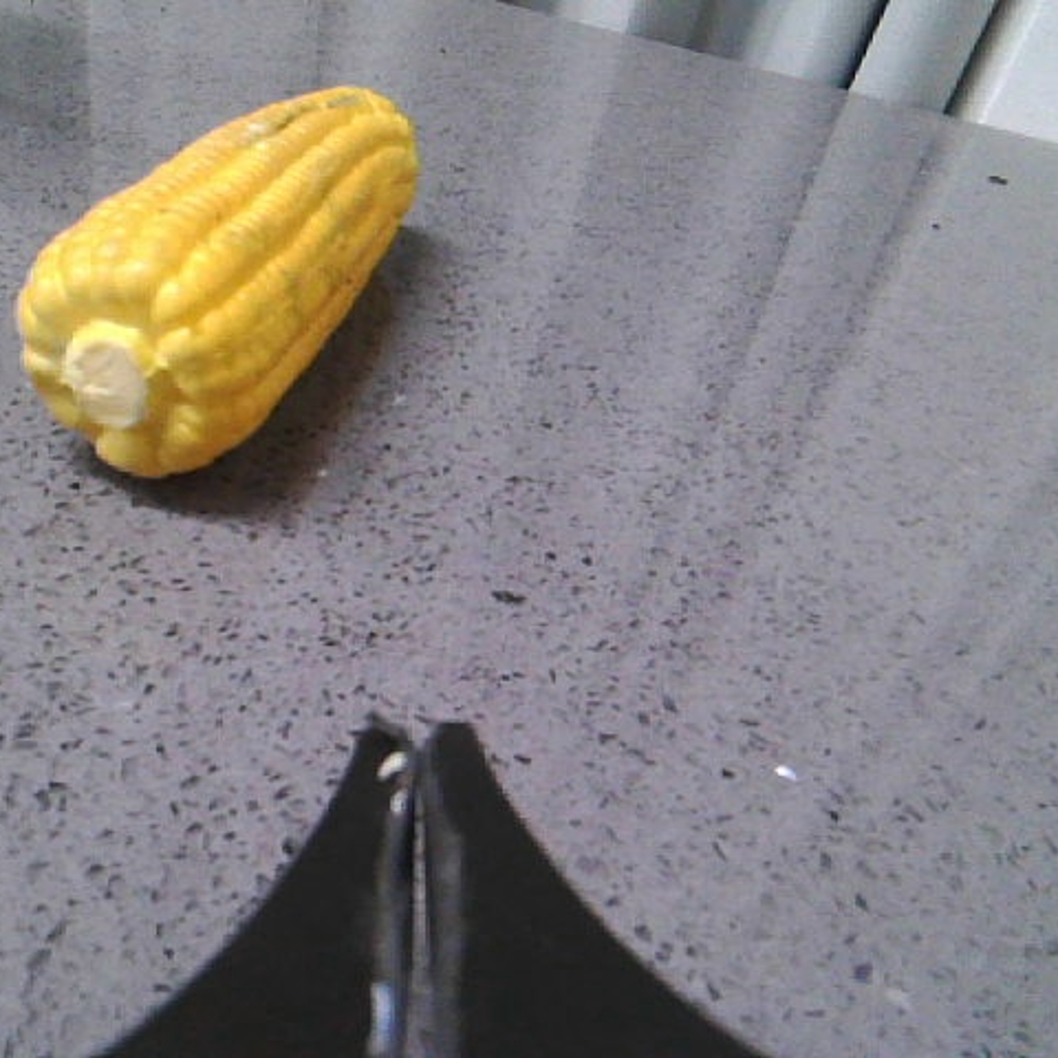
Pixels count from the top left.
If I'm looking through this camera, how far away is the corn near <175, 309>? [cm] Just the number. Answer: 18.4
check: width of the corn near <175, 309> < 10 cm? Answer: Yep
